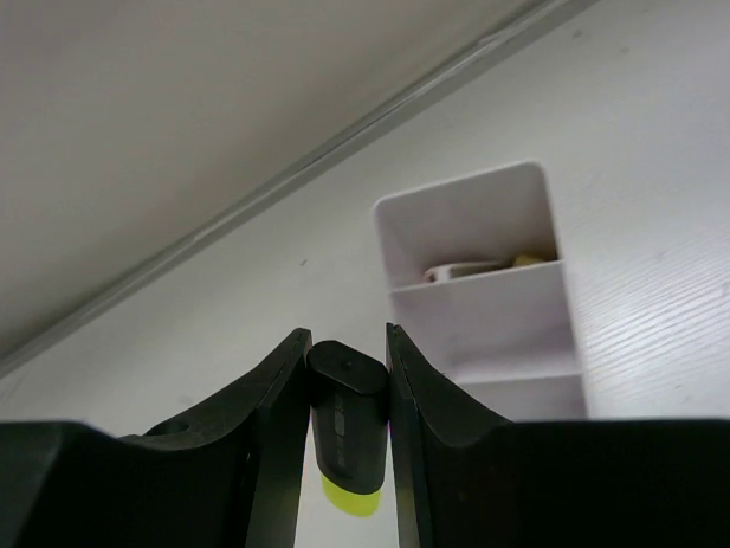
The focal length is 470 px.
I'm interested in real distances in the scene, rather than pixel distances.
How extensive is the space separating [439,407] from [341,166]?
419 millimetres

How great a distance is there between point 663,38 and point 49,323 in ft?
2.496

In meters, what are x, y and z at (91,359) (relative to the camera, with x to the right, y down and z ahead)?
(-0.330, 0.103, 0.561)

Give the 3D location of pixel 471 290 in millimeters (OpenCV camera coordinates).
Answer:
(59, 9, 257)

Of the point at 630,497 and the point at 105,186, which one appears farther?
the point at 105,186

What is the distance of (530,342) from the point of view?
31.6cm

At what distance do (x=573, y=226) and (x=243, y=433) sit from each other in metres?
0.330

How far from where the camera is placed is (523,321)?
29.5 centimetres

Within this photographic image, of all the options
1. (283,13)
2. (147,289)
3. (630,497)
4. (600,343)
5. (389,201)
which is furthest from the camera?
(147,289)

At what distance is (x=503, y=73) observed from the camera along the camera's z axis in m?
0.424

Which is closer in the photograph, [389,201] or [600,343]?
[389,201]

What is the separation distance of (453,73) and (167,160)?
0.293m

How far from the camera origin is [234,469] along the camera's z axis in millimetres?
60

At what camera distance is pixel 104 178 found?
0.454 meters

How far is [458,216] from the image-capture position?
0.272 meters

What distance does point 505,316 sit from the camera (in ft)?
0.951

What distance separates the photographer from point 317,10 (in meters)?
0.383

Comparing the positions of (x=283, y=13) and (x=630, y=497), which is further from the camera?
(x=283, y=13)

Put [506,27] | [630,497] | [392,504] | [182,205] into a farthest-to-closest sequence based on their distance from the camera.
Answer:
[182,205], [506,27], [392,504], [630,497]

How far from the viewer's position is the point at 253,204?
52.2 centimetres

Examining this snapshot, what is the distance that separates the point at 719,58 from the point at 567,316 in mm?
233

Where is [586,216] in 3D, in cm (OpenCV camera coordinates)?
(16.3, -4.3, 34.3)

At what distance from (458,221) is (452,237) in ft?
0.056
